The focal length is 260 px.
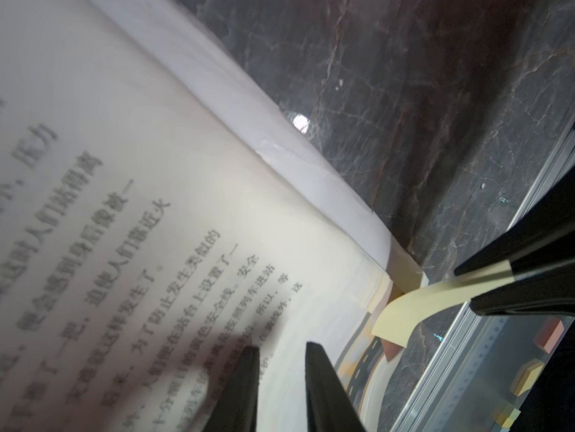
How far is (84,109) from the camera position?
0.05 m

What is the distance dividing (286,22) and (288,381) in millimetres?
133

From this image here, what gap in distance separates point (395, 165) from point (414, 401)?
24.0 centimetres

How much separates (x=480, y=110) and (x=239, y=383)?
18.5 cm

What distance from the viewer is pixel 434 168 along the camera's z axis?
0.494 ft

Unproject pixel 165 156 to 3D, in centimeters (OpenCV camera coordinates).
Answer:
(-3.1, -1.4, 6.4)

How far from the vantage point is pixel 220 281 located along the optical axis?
8.2 cm

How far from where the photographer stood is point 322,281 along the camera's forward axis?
0.11 metres

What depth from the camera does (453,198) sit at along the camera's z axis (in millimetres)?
171

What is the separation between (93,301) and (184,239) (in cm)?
2.7

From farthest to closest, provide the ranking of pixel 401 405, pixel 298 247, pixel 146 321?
pixel 401 405, pixel 298 247, pixel 146 321

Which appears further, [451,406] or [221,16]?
[451,406]

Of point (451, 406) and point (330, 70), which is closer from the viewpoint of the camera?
point (330, 70)

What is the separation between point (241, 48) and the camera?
0.264 feet

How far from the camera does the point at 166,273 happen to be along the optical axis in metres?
0.07

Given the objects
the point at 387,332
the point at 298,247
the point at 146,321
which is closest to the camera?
the point at 146,321

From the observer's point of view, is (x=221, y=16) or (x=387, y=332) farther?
(x=387, y=332)

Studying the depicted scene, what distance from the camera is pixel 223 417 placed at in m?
0.06

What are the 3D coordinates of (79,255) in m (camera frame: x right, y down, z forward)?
(-0.051, 0.009, 0.062)

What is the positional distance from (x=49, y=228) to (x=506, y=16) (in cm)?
21.8

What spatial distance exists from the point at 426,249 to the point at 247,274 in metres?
0.14

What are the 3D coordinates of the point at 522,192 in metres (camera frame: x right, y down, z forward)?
(0.200, -0.019, 0.222)

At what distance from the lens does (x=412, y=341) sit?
0.21 metres
